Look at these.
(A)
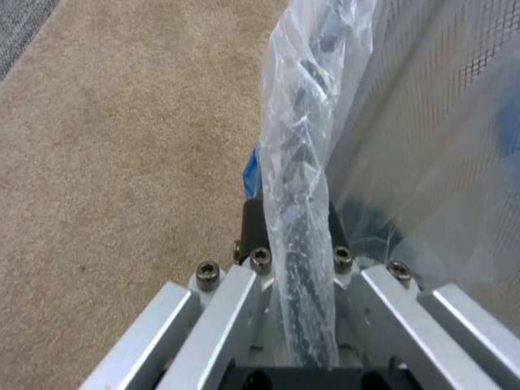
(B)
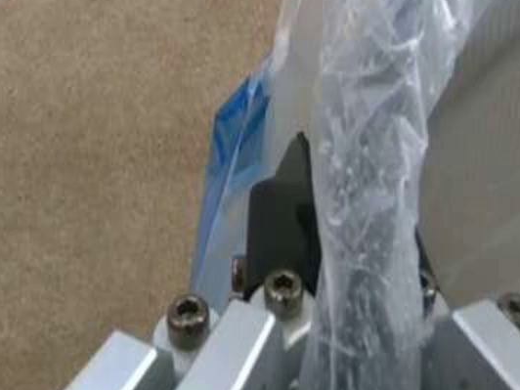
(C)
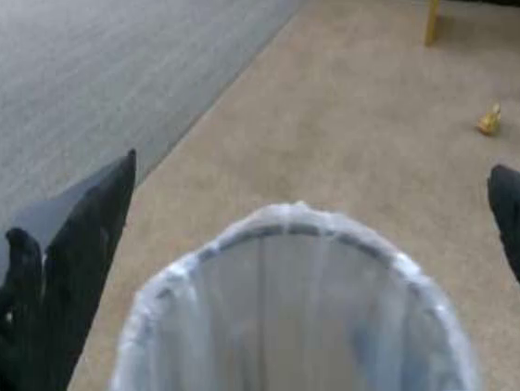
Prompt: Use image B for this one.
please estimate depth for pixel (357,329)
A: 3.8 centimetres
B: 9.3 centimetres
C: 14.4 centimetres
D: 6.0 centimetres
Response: B

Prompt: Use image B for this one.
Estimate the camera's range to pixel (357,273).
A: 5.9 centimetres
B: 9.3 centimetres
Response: B

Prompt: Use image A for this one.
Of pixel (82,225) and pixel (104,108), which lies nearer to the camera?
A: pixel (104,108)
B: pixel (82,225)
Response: B

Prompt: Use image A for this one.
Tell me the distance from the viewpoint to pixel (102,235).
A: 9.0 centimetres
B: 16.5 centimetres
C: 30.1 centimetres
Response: C

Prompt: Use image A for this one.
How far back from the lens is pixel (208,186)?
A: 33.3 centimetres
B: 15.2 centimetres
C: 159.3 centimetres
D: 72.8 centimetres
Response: A

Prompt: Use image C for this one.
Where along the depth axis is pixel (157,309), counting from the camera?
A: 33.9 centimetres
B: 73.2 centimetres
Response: A

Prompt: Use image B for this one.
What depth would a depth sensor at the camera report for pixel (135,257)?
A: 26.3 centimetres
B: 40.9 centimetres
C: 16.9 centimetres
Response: B

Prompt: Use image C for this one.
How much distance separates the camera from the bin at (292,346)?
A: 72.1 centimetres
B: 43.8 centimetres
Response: B

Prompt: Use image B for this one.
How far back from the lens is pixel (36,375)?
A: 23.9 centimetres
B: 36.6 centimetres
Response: B

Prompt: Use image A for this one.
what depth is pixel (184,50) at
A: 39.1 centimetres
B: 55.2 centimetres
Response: A

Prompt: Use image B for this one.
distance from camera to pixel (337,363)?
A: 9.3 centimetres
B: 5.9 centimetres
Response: A

